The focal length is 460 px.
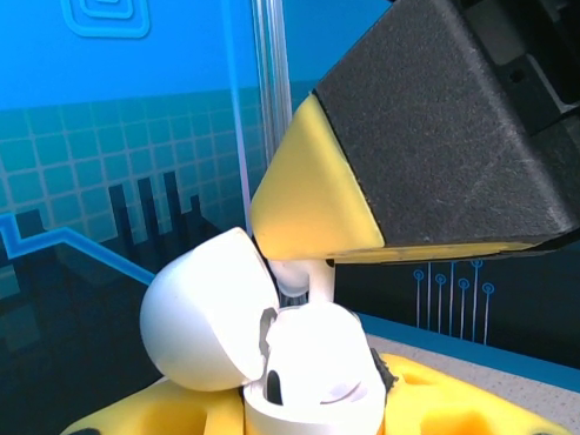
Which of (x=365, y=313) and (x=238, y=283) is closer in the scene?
(x=238, y=283)

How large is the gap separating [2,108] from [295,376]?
538mm

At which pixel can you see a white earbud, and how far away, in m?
(306, 280), 0.109 m

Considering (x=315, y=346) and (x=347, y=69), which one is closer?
(x=315, y=346)

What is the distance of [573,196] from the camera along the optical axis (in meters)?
0.08

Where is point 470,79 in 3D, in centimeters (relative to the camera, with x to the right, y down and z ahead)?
(3.3, -2.6, 8.3)

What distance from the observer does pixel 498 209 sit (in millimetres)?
80

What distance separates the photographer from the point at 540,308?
2.066ft

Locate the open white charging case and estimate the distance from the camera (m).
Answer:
[308, 403], 0.062 m

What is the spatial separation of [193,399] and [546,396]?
63.3cm

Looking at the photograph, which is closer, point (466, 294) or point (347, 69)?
point (347, 69)

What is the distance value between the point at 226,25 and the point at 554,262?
1.945 feet

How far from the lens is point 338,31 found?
0.70 metres

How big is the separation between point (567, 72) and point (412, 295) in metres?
0.70

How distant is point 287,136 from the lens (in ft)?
0.32

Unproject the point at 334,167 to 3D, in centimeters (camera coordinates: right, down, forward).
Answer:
(0.9, -1.0, 8.8)

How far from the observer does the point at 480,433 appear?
0.06m

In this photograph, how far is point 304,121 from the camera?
0.300ft

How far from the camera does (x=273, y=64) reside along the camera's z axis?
762 millimetres
